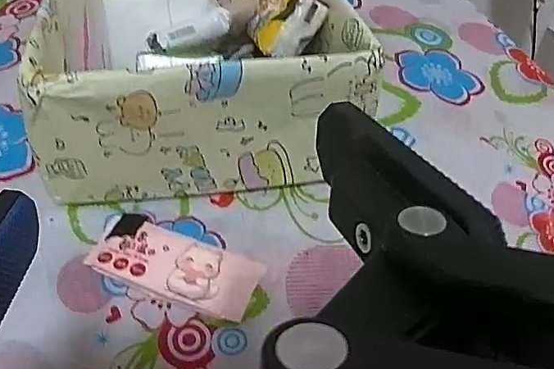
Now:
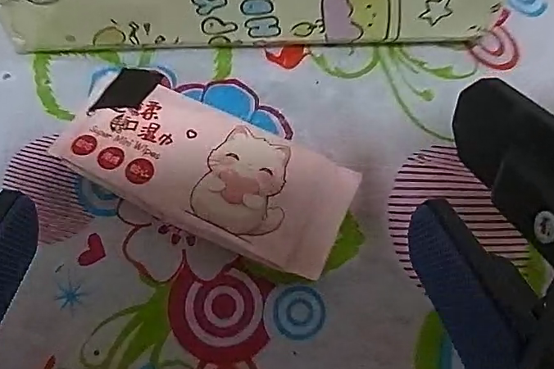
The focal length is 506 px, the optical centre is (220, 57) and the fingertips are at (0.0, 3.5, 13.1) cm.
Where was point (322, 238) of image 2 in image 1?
[242, 299]
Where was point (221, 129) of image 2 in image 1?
[183, 245]
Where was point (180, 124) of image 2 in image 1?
[159, 243]
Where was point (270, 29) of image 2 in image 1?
[210, 185]
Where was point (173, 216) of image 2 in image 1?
[158, 293]
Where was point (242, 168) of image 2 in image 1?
[195, 265]
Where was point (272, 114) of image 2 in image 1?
[214, 235]
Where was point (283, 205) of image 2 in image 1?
[219, 283]
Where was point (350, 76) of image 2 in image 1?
[263, 209]
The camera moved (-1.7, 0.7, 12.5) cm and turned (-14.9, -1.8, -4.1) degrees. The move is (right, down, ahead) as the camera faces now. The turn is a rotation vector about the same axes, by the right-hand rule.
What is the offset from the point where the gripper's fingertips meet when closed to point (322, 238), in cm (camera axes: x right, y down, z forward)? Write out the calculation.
Same point in image 1: (242, 299)
Lens distortion: too large to triangulate
Depth ≈ 13.7 cm
Right of the camera ≈ 2.9 cm
Down from the camera ≈ 5.2 cm
Offset = (right, down, depth) − fingertips = (2.9, 5.2, 13.7) − (0.0, 3.5, 13.1) = (2.9, 1.7, 0.6) cm
Between the fingers? maybe
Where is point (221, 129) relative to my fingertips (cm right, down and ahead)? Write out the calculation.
Same point in image 1: (183, 245)
Lens distortion: too large to triangulate
Depth ≈ 15.9 cm
Right of the camera = (x − centre x) × depth ÷ focal length = (221 − 220) × 15.9 ÷ 506 = 0.0 cm
Down from the camera = (y − centre y) × depth ÷ focal length = (129 − 57) × 15.9 ÷ 506 = 2.3 cm
Offset = (right, down, depth) − fingertips = (0.0, 2.3, 15.9) − (0.0, 3.5, 13.1) = (0.0, -1.2, 2.8) cm
Between the fingers? no
